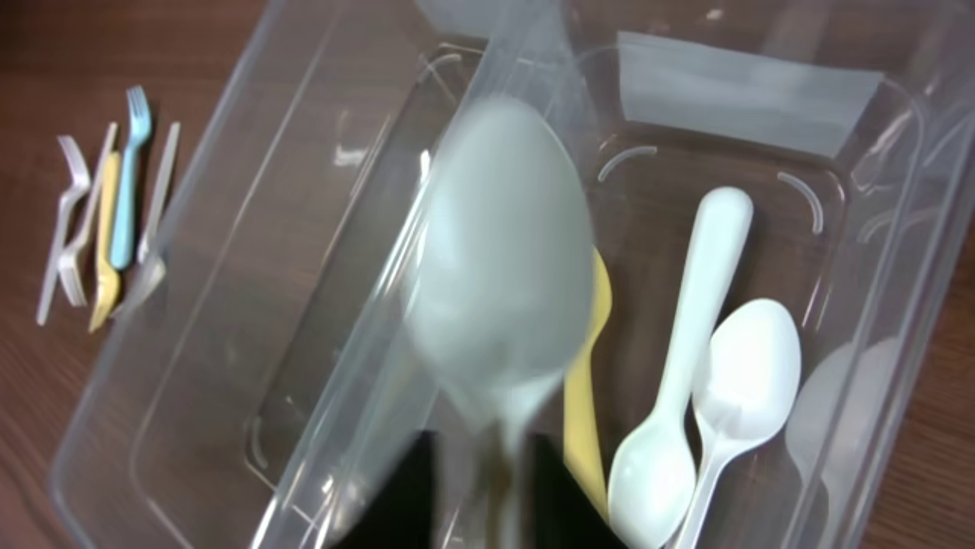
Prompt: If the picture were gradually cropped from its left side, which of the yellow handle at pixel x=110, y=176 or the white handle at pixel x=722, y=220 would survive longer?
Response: the white handle

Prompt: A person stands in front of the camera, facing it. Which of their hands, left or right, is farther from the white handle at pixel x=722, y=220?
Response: right

